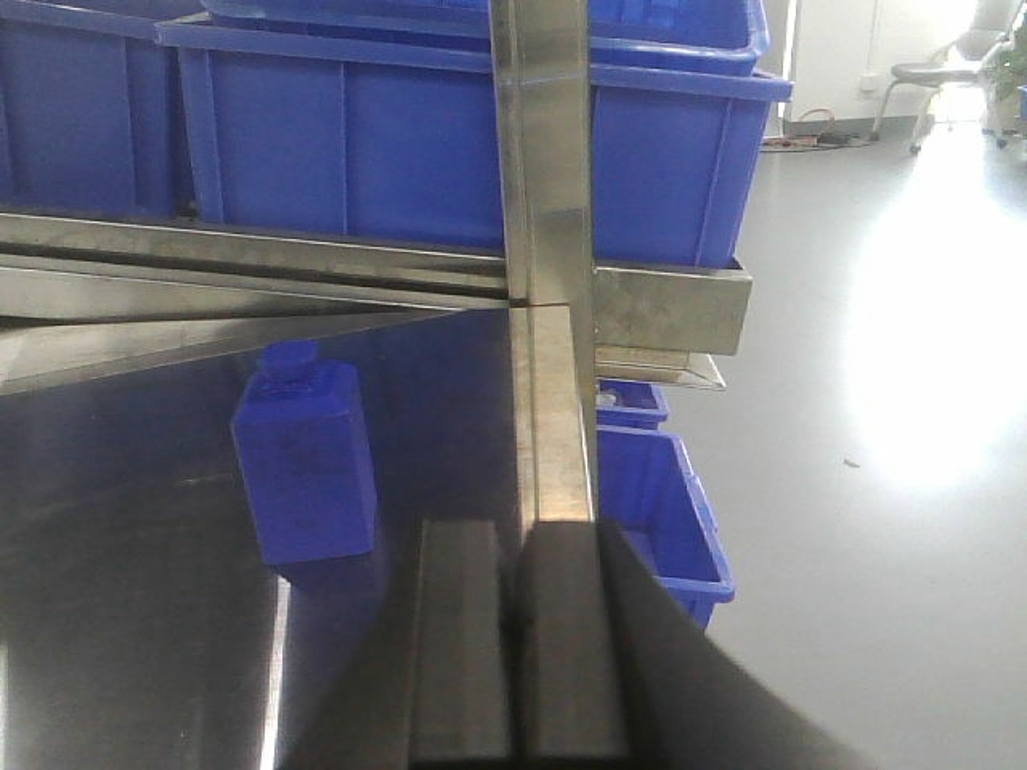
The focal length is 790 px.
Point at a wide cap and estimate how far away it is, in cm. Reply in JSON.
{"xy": [291, 358], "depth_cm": 32.7}
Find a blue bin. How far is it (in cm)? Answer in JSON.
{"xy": [661, 523], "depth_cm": 123.2}
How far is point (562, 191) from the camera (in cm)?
56.9
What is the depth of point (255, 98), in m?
0.61
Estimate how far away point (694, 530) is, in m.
1.08
